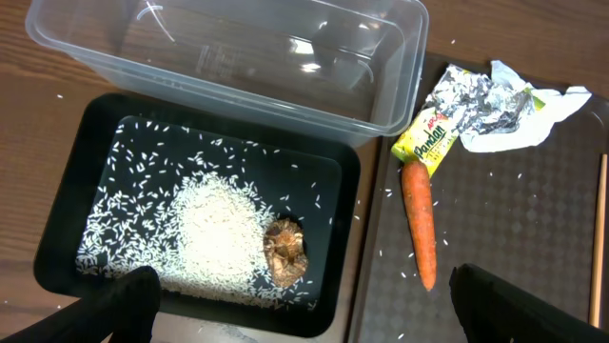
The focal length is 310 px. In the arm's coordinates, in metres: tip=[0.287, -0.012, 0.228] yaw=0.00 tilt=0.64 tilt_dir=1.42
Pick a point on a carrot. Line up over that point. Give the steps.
Carrot: at (415, 175)
Going straight down, the gripper lands at: (281, 243)
Error right in the picture ≈ 0.137 m
Error up in the picture ≈ 0.069 m
Picture right, in the arm's axes = (cos(yaw), sin(yaw)) = (cos(0.00), sin(0.00)) = (1.000, 0.000)
Picture up, in the arm's axes = (-sin(yaw), cos(yaw)) = (0.000, 1.000)
Move = error right · picture right + error up · picture up = 0.137 · (1.000, 0.000) + 0.069 · (0.000, 1.000) = (0.137, 0.069) m
Target = tip + move = (0.287, -0.012) + (0.137, 0.069) = (0.424, 0.057) m
Length of the move = √(0.137² + 0.069²) = 0.153 m
Lined up before the move (within 0.02 m)? 0.153 ≥ 0.02, so no
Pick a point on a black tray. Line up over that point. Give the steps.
Black tray: at (326, 160)
Going straight down, the gripper lands at: (281, 243)
Error right in the picture ≈ 0.049 m
Error up in the picture ≈ 0.089 m
Picture right, in the arm's axes = (cos(yaw), sin(yaw)) = (cos(0.00), sin(0.00)) = (1.000, 0.000)
Picture up, in the arm's axes = (-sin(yaw), cos(yaw)) = (0.000, 1.000)
Move = error right · picture right + error up · picture up = 0.049 · (1.000, 0.000) + 0.089 · (0.000, 1.000) = (0.049, 0.089) m
Target = tip + move = (0.287, -0.012) + (0.049, 0.089) = (0.336, 0.077) m
Length of the move = √(0.049² + 0.089²) = 0.102 m
Lined up before the move (within 0.02 m)? 0.102 ≥ 0.02, so no
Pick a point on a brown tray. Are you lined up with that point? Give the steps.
Brown tray: at (515, 222)
Going straight down, the gripper lands at: (281, 243)
Error right in the picture ≈ 0.268 m
Error up in the picture ≈ 0.022 m
Picture right, in the arm's axes = (cos(yaw), sin(yaw)) = (cos(0.00), sin(0.00)) = (1.000, 0.000)
Picture up, in the arm's axes = (-sin(yaw), cos(yaw)) = (0.000, 1.000)
Move = error right · picture right + error up · picture up = 0.268 · (1.000, 0.000) + 0.022 · (0.000, 1.000) = (0.268, 0.022) m
Target = tip + move = (0.287, -0.012) + (0.268, 0.022) = (0.555, 0.010) m
Length of the move = √(0.268² + 0.022²) = 0.269 m
Lined up (within 0.02 m)? 0.269 ≥ 0.02, so no
